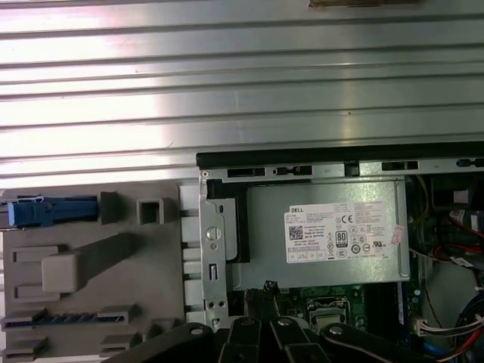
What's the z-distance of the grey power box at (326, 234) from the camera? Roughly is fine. About 0.22 m.
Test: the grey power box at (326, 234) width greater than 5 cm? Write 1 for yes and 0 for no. 1
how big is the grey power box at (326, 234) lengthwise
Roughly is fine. About 0.11 m.
